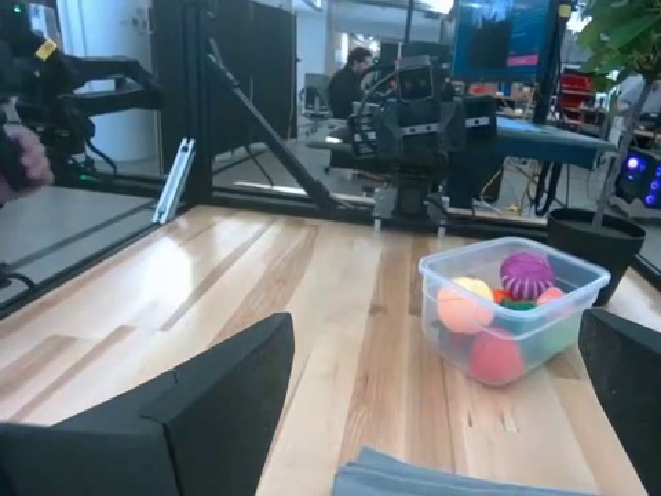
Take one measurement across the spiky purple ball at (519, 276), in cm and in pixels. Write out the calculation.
Real size ≈ 5.5 cm
Edge pixels: (499, 276), (554, 276)
Size in the image = 554 − 499 = 55 px
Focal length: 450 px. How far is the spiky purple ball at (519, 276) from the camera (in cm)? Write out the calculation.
Depth = focal length × real size ÷ size in the image = 450 × 5.5 ÷ 55 = 45.0 cm
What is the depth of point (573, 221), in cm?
61.7
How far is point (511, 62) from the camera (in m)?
1.070
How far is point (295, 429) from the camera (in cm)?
31.5
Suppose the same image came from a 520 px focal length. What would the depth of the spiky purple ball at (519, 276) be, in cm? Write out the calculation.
Depth = focal length × real size ÷ size in the image = 520 × 5.5 ÷ 55 = 52.0 cm
